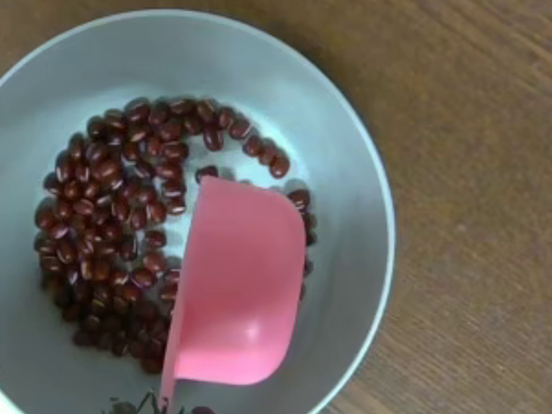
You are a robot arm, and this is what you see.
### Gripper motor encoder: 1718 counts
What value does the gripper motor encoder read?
The gripper motor encoder reads 1718 counts.

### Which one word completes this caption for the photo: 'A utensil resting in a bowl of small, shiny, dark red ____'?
Beans

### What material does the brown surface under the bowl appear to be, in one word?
Wood

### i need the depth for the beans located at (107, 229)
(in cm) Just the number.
18.9

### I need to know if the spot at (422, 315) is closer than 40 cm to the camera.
Yep

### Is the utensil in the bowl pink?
Yes, it is pink.

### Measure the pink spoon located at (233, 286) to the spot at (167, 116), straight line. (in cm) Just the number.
8.7

